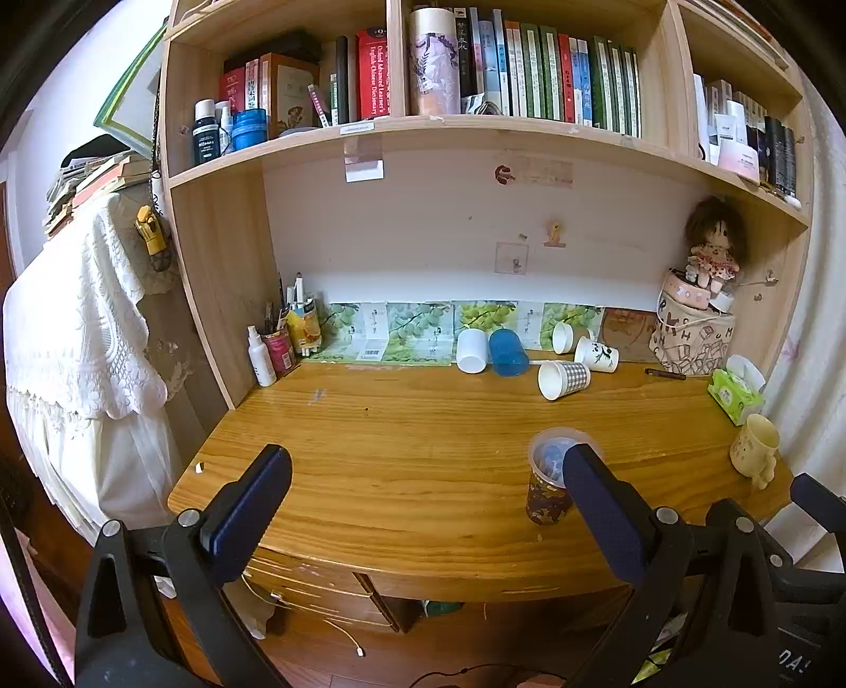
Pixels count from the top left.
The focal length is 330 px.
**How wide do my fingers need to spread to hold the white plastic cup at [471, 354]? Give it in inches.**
2.6 in

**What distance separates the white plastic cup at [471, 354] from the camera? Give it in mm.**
631 mm

